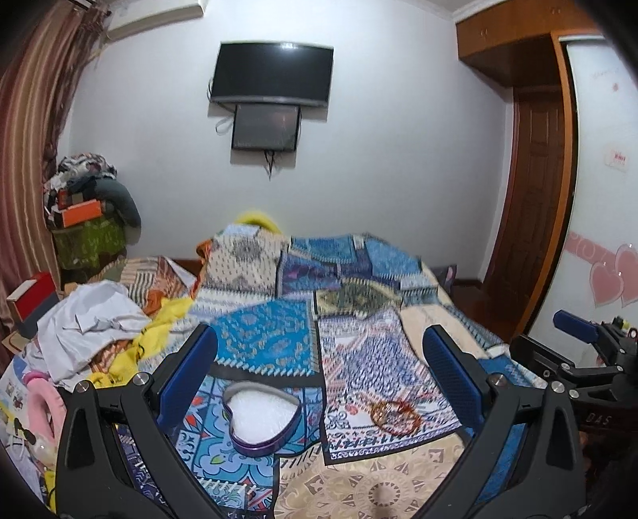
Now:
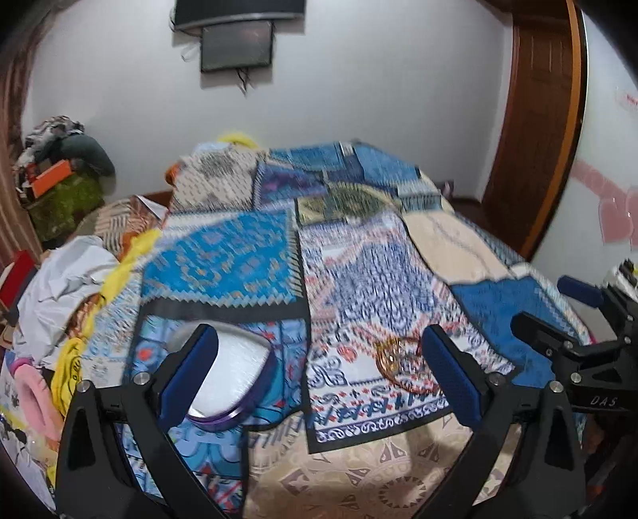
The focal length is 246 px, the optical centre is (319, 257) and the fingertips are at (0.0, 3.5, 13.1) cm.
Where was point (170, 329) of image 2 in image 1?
[218, 385]
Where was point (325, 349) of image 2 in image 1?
[337, 406]
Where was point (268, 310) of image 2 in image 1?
[294, 379]
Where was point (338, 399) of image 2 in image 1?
[344, 436]
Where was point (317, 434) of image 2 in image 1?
[330, 455]
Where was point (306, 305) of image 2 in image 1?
[322, 378]
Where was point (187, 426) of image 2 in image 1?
[232, 452]
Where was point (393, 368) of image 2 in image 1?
[381, 420]
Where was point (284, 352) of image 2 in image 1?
[306, 409]
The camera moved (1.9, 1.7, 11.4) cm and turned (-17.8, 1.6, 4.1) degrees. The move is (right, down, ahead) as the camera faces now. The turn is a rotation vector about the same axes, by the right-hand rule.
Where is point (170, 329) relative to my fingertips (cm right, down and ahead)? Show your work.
Match in image 1: (218, 385)
Lens distortion: too large to triangulate
Estimated depth: about 22.7 cm
Right of the camera: about -16.5 cm
Down from the camera: about 8.0 cm
Offset = (right, down, depth) - fingertips = (-16.5, 8.0, 22.7) - (0.0, 3.5, 13.1) = (-16.5, 4.5, 9.6) cm
Is that point where the fingertips would close? no
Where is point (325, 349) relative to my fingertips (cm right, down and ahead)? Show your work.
Match in image 1: (337, 406)
Lens distortion: too large to triangulate
Estimated depth: about 19.3 cm
Right of the camera: about 0.5 cm
Down from the camera: about 7.6 cm
Offset = (right, down, depth) - fingertips = (0.5, 7.6, 19.3) - (0.0, 3.5, 13.1) = (0.5, 4.1, 6.2) cm
Is that point where the fingertips would close? no
